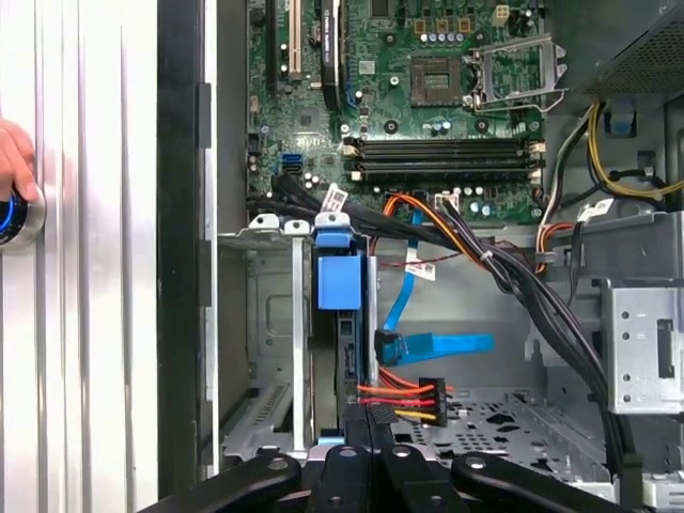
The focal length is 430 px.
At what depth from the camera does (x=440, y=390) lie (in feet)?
0.71

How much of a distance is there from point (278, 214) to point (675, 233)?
23.6 cm

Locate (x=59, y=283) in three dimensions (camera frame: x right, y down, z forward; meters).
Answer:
(-0.252, 0.020, 0.378)

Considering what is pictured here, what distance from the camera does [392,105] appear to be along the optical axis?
0.35 metres

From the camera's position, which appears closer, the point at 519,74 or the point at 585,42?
the point at 585,42

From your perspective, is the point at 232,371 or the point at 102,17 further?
the point at 102,17

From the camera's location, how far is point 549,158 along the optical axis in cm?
35.6

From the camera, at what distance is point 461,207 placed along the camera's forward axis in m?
0.35

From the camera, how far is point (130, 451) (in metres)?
0.38

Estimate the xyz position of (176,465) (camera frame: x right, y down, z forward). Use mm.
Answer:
(-75, 95, 195)

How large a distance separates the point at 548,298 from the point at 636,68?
0.17 meters

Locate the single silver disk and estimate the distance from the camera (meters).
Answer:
(340, 280), 0.211 meters

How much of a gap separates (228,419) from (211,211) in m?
0.15

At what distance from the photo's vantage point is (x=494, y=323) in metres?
0.36

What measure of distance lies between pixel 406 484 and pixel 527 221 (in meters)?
0.30

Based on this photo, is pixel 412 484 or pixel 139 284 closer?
pixel 412 484

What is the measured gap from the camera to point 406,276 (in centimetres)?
30.0

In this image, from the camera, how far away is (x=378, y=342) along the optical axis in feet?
0.60
